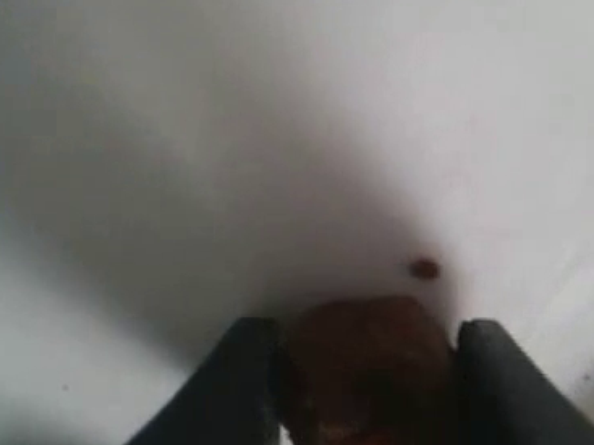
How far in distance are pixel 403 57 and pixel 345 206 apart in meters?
0.024

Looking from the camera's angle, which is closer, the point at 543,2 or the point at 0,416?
the point at 543,2

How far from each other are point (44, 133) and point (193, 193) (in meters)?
0.022

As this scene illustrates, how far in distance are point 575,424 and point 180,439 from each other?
4.2 centimetres

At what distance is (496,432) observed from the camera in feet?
0.299

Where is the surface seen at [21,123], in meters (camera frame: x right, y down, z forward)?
(-0.038, -0.014, 0.113)

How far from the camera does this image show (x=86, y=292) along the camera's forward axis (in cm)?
12.4

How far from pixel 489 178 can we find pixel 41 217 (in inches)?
2.57

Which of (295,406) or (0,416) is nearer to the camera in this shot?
(295,406)

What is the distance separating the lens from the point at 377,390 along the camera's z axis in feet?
0.345

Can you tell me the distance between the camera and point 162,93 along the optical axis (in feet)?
0.365

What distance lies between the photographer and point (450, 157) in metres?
0.115

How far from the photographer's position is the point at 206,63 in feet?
0.359

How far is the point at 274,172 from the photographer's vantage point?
116mm

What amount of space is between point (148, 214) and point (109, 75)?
0.021 m

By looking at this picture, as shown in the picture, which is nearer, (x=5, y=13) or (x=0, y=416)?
(x=5, y=13)

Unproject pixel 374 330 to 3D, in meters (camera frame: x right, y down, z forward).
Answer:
(0.010, 0.014, 0.108)

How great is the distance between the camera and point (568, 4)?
10.5 centimetres

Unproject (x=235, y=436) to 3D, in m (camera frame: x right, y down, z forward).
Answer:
(-0.006, 0.022, 0.088)

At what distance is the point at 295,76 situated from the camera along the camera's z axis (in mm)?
110
